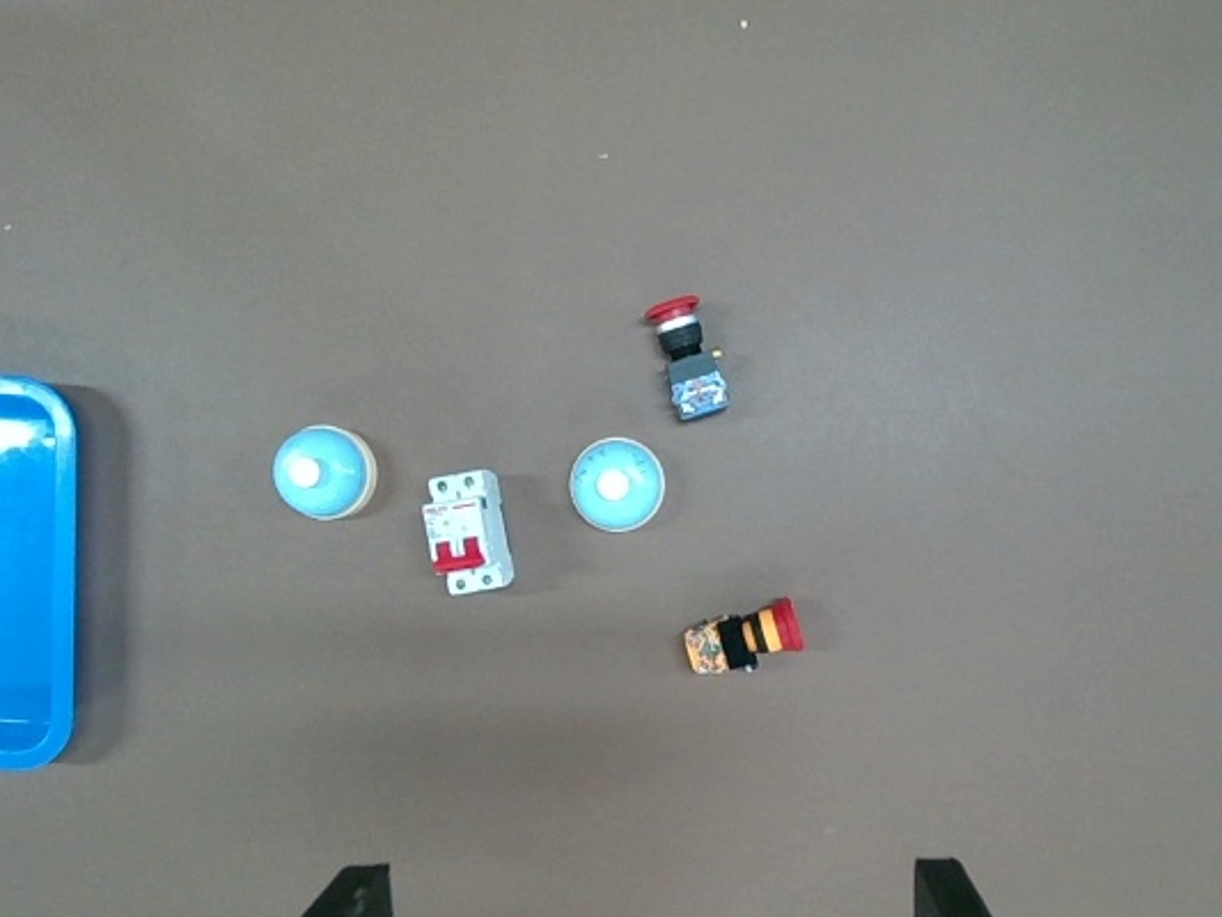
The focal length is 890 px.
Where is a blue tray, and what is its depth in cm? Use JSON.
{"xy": [21, 418], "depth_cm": 60.1}
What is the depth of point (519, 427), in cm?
61.1
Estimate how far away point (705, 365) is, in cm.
58.0
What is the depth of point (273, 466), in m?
0.611
